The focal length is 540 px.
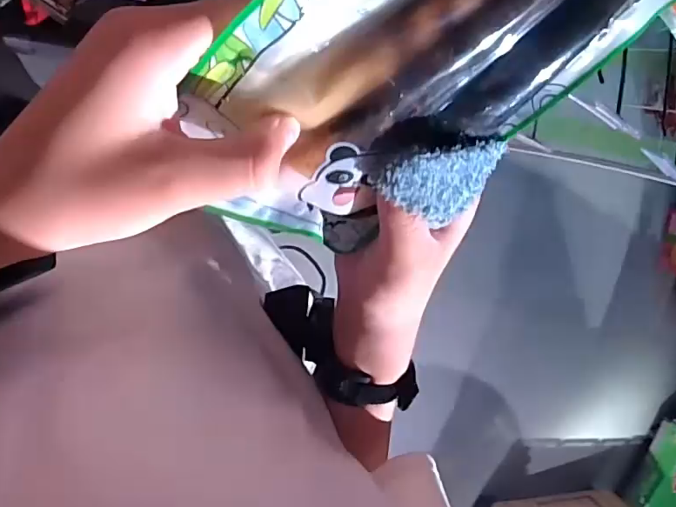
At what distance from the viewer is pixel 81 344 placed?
0.779 ft

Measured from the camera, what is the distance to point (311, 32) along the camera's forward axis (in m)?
0.168

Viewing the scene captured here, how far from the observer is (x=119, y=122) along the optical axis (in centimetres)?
15.5

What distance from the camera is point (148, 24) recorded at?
146 millimetres

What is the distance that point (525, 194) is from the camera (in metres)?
1.733

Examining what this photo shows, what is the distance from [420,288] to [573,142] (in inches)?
31.80

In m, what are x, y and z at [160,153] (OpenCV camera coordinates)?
(-0.056, -0.033, 0.163)

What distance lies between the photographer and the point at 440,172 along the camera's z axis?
20.7cm

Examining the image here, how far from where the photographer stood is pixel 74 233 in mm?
168

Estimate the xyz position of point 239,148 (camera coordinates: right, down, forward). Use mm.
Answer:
(-31, -34, 171)

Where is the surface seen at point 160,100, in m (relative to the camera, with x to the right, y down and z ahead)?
(-0.055, -0.050, 0.161)

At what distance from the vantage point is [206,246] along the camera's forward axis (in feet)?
1.082

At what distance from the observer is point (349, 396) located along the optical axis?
1.132 feet
